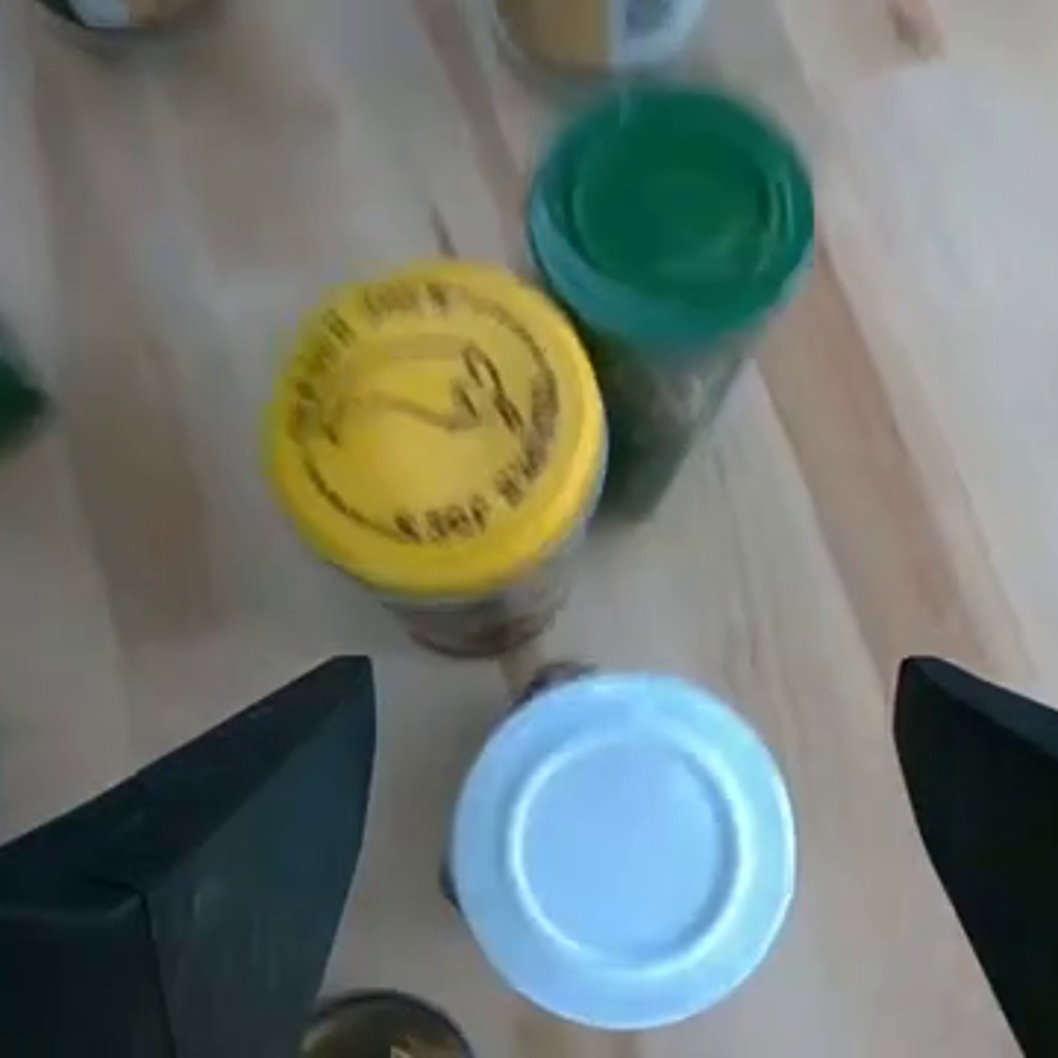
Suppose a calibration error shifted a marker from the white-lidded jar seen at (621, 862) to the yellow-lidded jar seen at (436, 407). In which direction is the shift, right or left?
left
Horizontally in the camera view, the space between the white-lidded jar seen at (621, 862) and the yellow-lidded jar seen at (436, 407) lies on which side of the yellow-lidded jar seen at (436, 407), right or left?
right
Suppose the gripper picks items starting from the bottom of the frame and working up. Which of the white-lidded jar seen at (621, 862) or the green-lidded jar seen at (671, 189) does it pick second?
the green-lidded jar
